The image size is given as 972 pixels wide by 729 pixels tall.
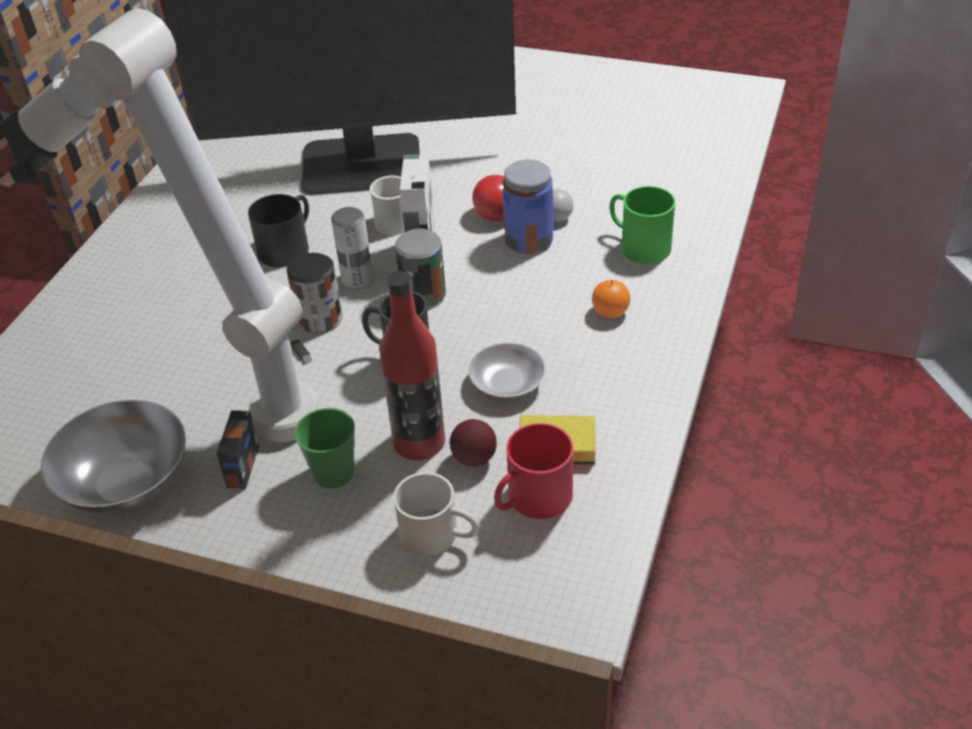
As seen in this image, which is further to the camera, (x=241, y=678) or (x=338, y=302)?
(x=338, y=302)

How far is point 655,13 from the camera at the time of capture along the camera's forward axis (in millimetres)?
3929

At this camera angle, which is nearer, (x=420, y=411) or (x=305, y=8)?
(x=420, y=411)

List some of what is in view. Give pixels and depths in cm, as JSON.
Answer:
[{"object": "jar", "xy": [528, 206], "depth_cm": 188.9}, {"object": "USB stick", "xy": [301, 350], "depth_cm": 180.4}]

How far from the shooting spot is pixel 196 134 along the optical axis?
210.0 cm

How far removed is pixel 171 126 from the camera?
1384 mm

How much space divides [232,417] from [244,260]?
0.241 meters

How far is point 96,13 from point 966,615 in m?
2.335

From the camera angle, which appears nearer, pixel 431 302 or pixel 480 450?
pixel 480 450

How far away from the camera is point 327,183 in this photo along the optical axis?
212.2cm

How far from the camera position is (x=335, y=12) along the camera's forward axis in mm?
1960

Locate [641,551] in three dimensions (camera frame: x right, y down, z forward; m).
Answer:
(0.201, 0.243, 1.511)

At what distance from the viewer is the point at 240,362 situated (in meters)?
1.804

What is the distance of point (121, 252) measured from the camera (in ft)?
6.623

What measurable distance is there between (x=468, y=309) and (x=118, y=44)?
73.2 cm

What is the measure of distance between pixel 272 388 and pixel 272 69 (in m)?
0.678

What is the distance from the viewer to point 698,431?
2556 mm

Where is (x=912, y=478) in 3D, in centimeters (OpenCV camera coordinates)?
(89.0, 23.9, 243.3)
